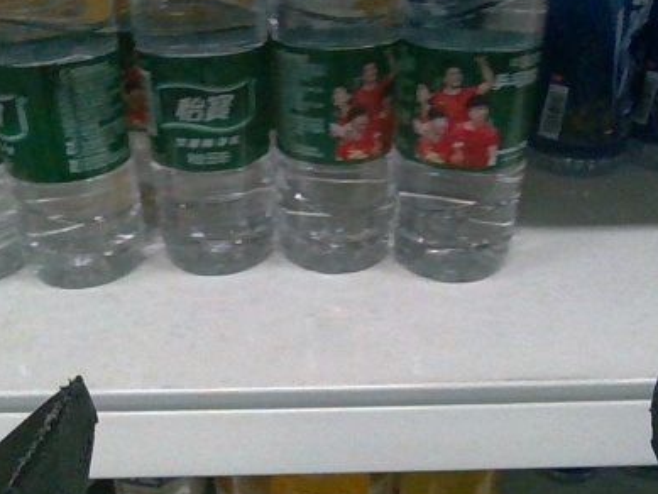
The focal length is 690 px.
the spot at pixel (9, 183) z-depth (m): 0.332
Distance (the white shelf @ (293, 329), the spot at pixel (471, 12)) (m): 0.159
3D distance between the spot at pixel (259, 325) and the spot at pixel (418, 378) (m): 0.079
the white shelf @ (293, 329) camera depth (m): 0.314
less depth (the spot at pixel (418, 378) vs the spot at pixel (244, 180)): spot at pixel (418, 378)
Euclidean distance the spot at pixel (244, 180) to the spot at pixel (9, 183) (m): 0.117
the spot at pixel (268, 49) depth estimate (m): 0.316
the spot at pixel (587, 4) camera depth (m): 0.424
